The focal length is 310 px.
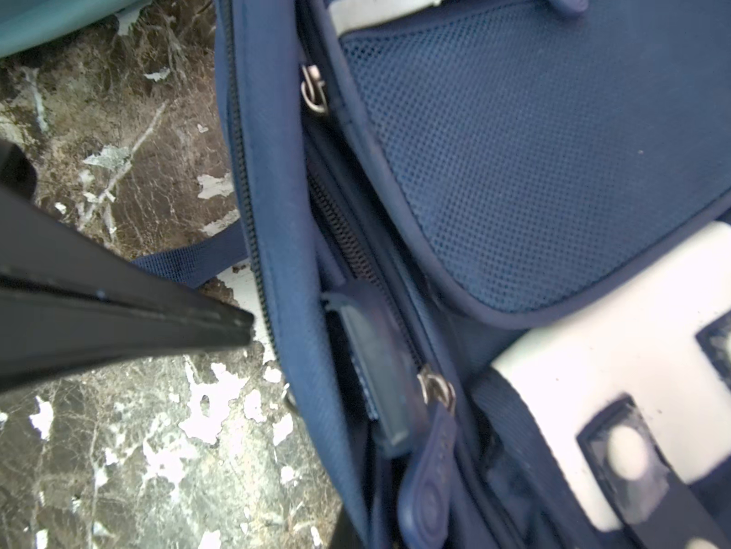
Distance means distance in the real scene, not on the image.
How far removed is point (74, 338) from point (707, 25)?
0.242 metres

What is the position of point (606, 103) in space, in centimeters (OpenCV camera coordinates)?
(8.6, -5.7, 10.7)

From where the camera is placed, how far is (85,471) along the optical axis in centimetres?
16.3

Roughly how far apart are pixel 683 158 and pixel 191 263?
215mm

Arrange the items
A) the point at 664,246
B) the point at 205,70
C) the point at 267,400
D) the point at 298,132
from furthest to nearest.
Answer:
the point at 205,70 > the point at 267,400 > the point at 664,246 > the point at 298,132

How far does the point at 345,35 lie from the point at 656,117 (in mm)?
116

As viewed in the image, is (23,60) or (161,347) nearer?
(161,347)

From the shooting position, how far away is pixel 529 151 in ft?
0.319

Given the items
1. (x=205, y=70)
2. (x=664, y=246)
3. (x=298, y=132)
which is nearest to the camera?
(x=298, y=132)

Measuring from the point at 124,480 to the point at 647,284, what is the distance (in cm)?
24.9

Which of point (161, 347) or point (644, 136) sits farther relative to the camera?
point (644, 136)

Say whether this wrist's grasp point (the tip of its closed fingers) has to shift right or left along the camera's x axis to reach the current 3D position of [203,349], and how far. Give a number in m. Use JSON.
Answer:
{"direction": "left", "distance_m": 0.047}

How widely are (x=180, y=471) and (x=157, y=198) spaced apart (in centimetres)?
14.2

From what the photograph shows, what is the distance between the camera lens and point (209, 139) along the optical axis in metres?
0.189

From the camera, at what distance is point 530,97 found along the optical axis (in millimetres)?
101

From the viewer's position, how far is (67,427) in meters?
0.167

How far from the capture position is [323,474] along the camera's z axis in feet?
0.522

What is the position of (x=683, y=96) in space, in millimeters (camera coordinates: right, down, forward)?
(122, -64, 114)

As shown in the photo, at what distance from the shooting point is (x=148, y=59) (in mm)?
199

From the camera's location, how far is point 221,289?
0.573 ft

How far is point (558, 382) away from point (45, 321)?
12.9cm

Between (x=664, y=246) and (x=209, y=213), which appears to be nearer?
(x=664, y=246)

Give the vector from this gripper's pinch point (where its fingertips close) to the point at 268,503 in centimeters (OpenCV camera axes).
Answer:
(-5.3, 5.8, 6.3)

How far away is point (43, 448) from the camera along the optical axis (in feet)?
0.543

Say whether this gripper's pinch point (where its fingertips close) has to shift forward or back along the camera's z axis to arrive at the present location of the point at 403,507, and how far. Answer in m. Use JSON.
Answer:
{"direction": "back", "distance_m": 0.035}

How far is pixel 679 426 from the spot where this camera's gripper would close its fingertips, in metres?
0.098

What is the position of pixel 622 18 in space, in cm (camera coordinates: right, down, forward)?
(10.0, -9.3, 11.7)
